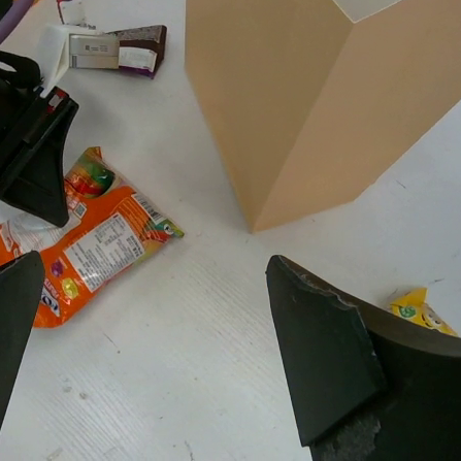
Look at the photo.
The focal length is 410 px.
Relative to the end effector, the yellow packet seen at (x=410, y=306) falls on the right.
The gripper's remaining advance to be level with the yellow packet seen at (x=410, y=306) is 0.073m.
